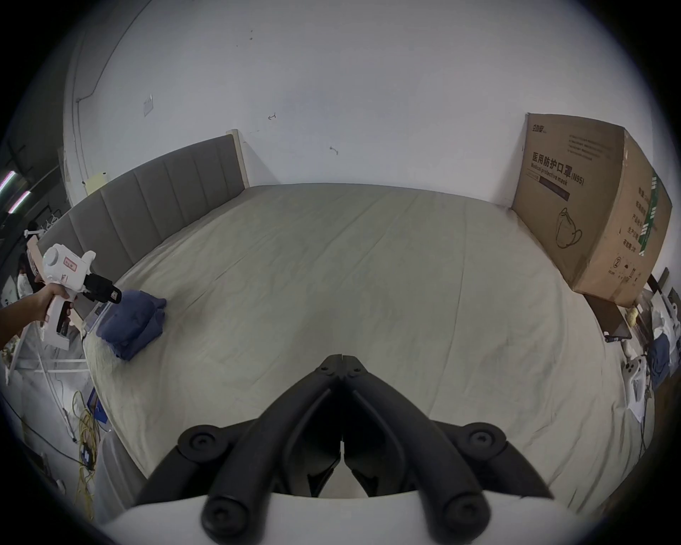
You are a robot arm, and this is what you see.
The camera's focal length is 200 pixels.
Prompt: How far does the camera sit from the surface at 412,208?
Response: 0.664m

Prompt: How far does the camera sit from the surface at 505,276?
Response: 0.377m

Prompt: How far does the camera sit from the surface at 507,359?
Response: 0.231m

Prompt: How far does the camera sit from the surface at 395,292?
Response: 0.364m

